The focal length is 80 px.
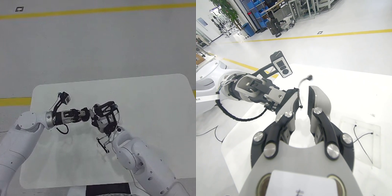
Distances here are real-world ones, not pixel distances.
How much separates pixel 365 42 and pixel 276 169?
2032 mm

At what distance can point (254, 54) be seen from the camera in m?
2.910

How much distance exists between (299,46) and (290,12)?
2.313 meters

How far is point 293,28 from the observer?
2901mm

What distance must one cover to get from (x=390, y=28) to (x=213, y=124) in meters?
3.697

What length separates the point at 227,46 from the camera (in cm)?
450.1

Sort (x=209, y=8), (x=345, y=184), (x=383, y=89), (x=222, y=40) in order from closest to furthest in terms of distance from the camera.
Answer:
(x=345, y=184) → (x=383, y=89) → (x=209, y=8) → (x=222, y=40)

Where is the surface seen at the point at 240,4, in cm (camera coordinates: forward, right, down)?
(345.9, -227.1, -401.4)

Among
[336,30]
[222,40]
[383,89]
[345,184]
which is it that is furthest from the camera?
[222,40]

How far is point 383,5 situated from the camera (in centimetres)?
155.0

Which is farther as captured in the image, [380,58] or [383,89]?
[380,58]

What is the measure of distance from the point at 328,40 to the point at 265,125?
2.127 meters

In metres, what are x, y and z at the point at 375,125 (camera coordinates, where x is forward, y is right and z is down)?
(0.239, 0.254, 0.083)

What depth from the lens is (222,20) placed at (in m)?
4.382

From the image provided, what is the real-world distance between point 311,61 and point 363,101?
1.500m

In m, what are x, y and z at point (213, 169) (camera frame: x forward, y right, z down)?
(1.325, -1.076, 0.969)

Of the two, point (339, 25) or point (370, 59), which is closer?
point (370, 59)

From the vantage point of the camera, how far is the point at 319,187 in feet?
0.151

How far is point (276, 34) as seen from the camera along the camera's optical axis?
3121mm

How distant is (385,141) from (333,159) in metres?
0.290

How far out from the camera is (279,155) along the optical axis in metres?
0.064

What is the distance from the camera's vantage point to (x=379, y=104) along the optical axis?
0.848 ft

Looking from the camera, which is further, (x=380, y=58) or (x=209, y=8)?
(x=209, y=8)
